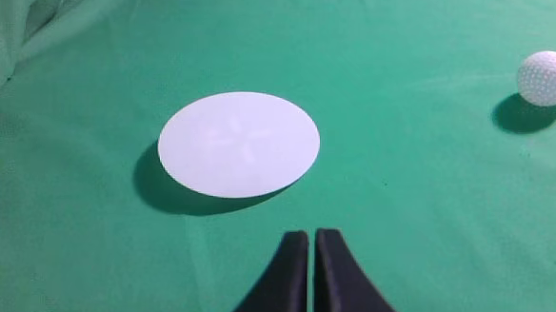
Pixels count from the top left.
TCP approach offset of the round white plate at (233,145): 0.221 m
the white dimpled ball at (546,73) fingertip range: 0.279 m
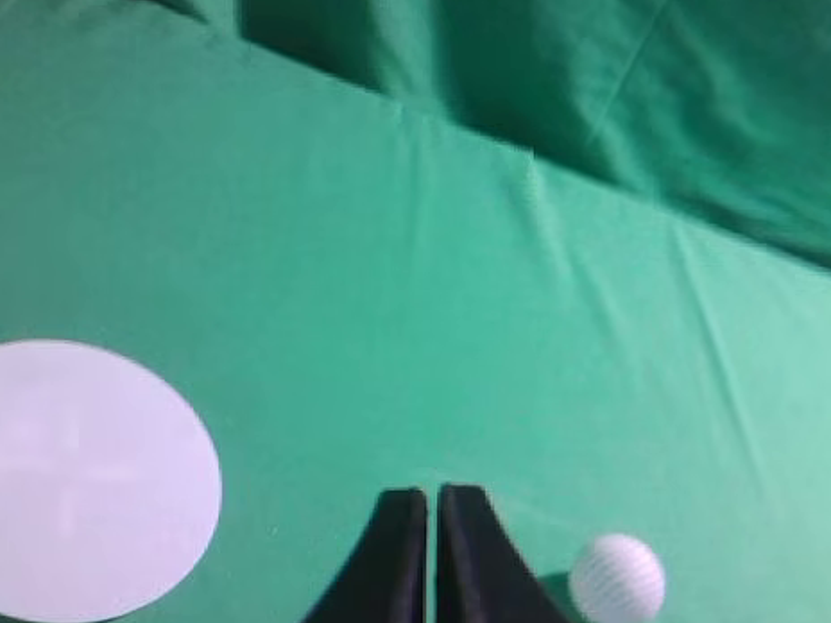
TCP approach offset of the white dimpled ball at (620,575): 0.204 m
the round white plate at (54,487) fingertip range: 0.248 m
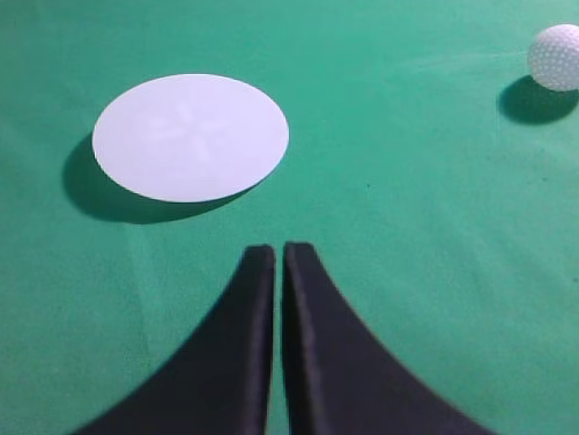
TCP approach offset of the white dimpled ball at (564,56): 0.224 m
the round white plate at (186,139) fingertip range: 0.234 m
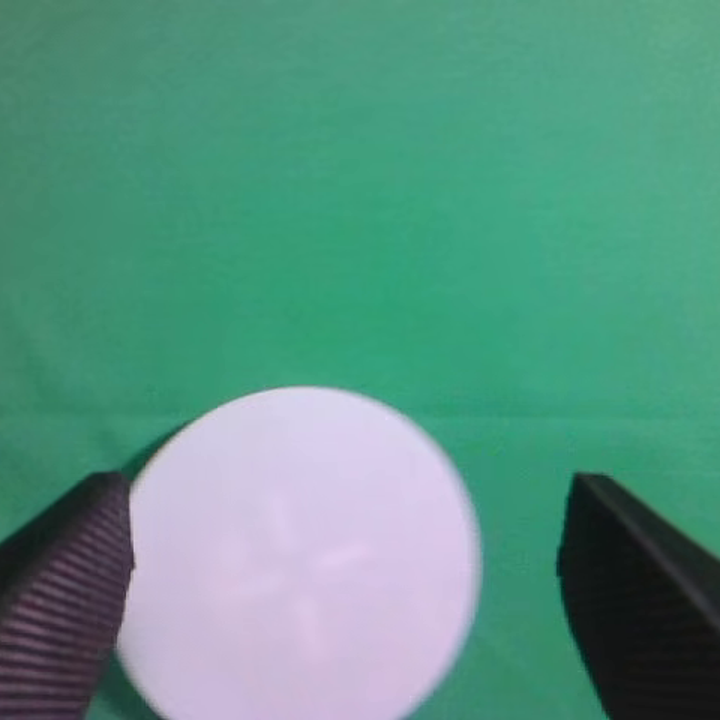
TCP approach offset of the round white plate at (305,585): 0.096 m
